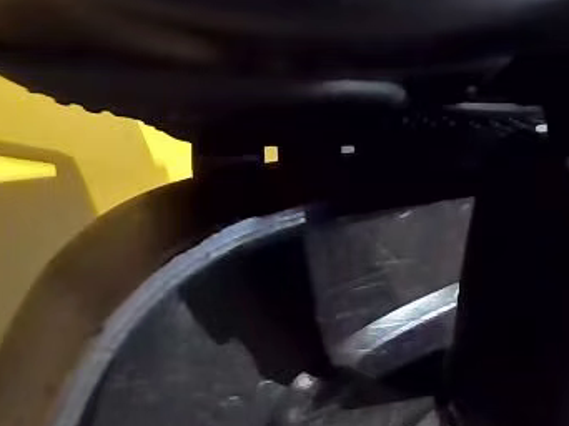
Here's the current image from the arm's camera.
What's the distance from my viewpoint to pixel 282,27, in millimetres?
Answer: 47 millimetres
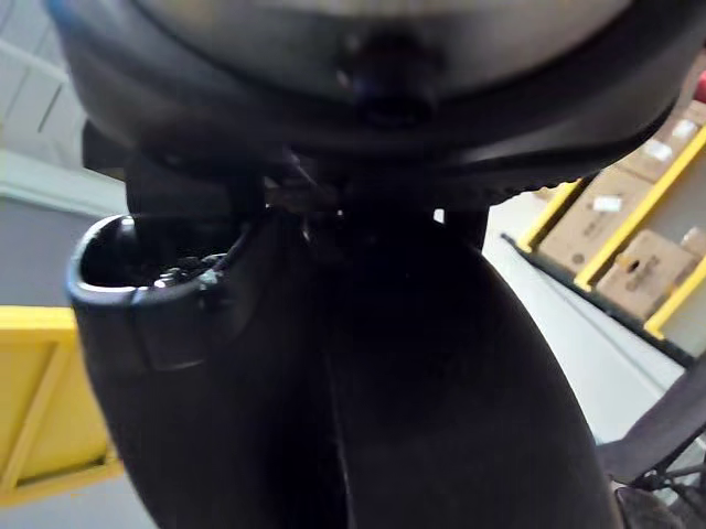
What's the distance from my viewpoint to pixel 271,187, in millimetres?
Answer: 68 millimetres
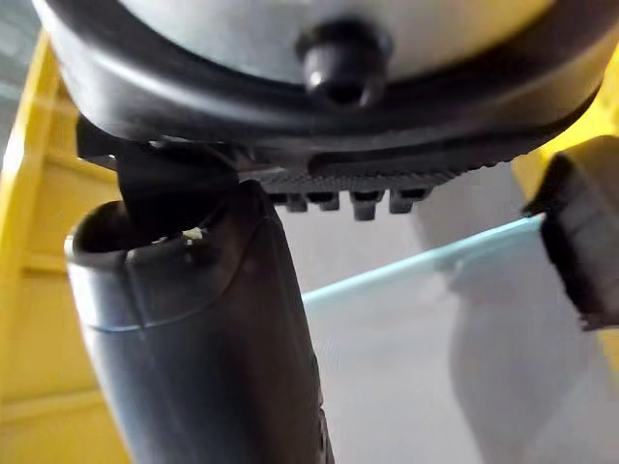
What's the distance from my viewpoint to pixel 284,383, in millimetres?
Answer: 74 millimetres
